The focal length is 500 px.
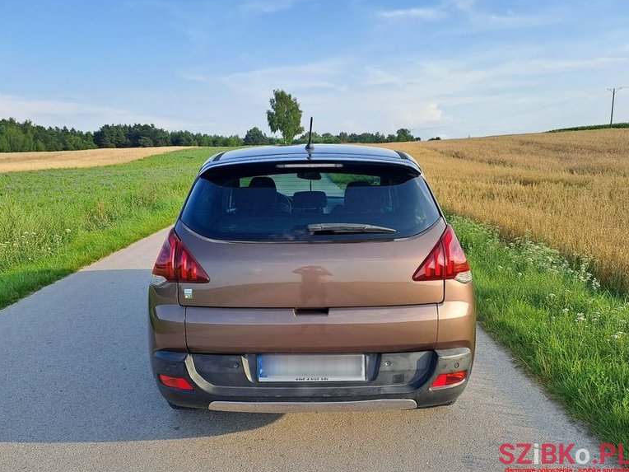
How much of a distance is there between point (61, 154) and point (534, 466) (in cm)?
7756

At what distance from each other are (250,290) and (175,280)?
0.41 m

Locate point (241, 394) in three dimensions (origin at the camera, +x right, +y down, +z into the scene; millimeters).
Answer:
(-366, 793, 2503)

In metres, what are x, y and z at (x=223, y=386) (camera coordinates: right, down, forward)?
(-0.46, 0.76, 2.53)

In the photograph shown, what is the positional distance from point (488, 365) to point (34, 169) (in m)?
50.2

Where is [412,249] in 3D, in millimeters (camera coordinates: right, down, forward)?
(494, 66, 2509)

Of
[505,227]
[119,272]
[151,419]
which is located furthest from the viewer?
[505,227]

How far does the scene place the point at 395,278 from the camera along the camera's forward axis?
2452mm

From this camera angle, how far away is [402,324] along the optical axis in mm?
2447

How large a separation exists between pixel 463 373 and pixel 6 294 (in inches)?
204

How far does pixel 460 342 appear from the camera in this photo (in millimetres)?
2559

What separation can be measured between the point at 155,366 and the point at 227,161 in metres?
1.21

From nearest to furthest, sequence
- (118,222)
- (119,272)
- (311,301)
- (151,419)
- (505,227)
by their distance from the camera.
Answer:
(311,301), (151,419), (119,272), (505,227), (118,222)

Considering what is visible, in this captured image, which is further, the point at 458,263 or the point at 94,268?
the point at 94,268

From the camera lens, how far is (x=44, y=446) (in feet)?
8.97

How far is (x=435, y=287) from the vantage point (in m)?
2.51

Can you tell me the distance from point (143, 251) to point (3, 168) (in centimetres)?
4624

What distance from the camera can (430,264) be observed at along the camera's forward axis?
2515 millimetres

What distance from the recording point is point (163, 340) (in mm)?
2554

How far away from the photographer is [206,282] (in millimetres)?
2477

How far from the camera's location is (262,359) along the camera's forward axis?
2489 mm

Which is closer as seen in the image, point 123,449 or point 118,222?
point 123,449

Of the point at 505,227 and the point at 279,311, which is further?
the point at 505,227
